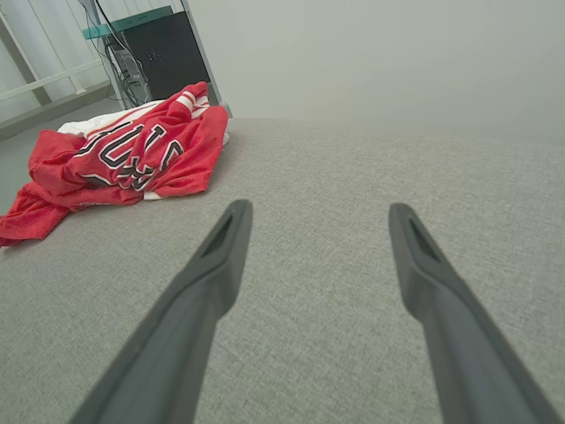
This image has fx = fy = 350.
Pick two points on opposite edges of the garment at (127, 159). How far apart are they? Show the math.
True size ≈ 24.2 cm
Opposite edges: (17, 194), (226, 129)
Apparent size = √((226 - 17)² + (194 - 129)²) = 219 px
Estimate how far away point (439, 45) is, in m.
0.598
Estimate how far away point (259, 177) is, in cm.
35.6
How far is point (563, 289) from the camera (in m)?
0.181
